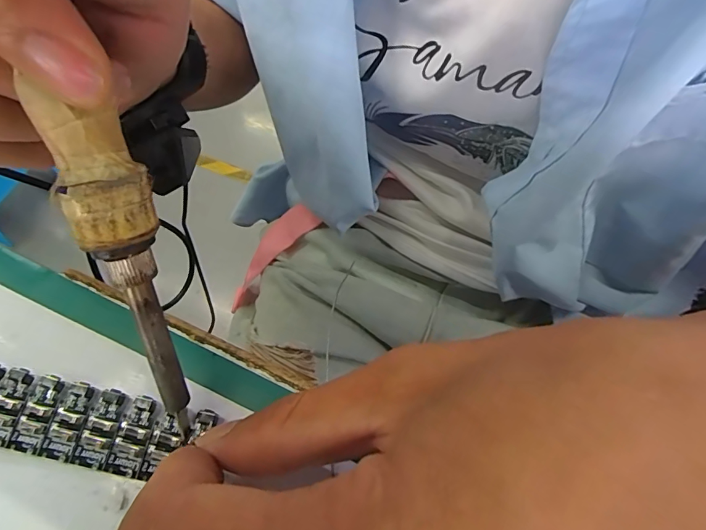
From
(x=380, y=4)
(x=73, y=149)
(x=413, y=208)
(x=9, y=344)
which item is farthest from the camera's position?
(x=413, y=208)

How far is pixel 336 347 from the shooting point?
0.337m

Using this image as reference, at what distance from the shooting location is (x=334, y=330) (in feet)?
1.125

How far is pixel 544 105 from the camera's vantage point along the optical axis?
231 millimetres

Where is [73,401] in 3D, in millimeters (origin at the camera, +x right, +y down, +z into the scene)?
(-92, 45, 137)

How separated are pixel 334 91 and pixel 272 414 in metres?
0.169

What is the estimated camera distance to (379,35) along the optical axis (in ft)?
0.819

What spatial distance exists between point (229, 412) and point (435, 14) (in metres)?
0.205

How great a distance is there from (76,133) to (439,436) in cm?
9.8

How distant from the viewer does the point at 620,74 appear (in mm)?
201

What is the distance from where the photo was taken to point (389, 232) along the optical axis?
335 millimetres

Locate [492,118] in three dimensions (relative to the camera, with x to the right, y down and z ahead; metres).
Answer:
(0.077, -0.082, 0.255)

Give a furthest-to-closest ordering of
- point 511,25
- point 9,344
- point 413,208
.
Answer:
point 413,208, point 511,25, point 9,344

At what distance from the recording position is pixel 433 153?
0.301m

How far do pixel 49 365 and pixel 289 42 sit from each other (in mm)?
174

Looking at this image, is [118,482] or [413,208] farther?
[413,208]

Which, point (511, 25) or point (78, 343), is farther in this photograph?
point (511, 25)

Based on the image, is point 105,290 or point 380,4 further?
point 380,4

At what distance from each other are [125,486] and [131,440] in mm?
13

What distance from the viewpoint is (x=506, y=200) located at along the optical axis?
9.70 inches

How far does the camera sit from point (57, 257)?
3.768ft

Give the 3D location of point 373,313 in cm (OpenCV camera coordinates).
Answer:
(1.5, 3.8, 35.2)

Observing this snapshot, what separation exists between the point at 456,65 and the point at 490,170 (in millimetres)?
88
